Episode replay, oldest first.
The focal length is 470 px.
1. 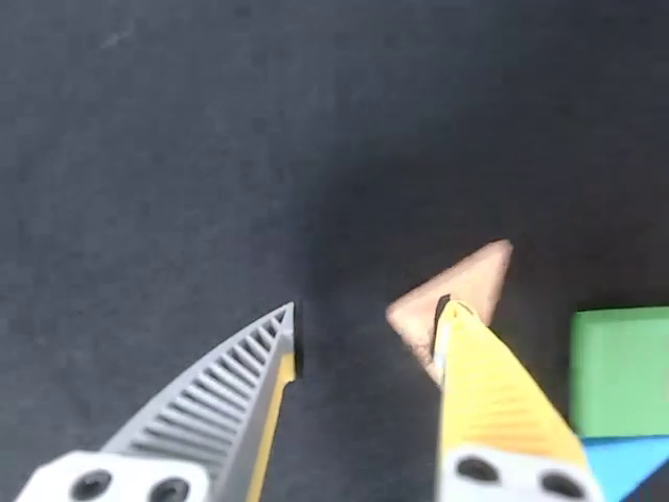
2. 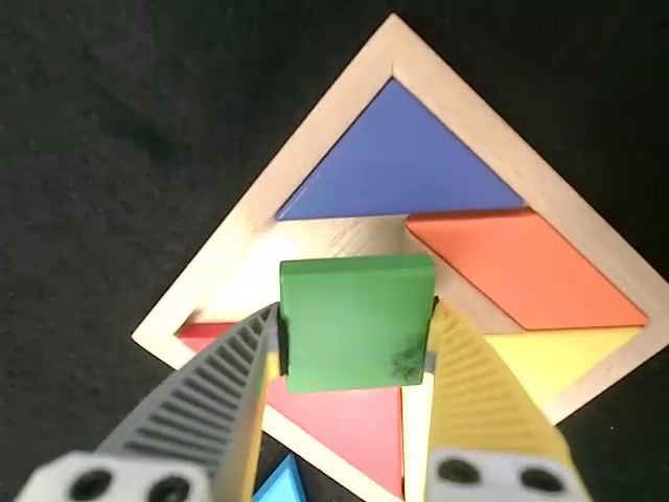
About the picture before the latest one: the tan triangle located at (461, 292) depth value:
12 centimetres.
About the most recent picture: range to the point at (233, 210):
14 centimetres.
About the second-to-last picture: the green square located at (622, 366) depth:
12 centimetres.
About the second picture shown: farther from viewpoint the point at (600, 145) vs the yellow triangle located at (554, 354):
The yellow triangle located at (554, 354).
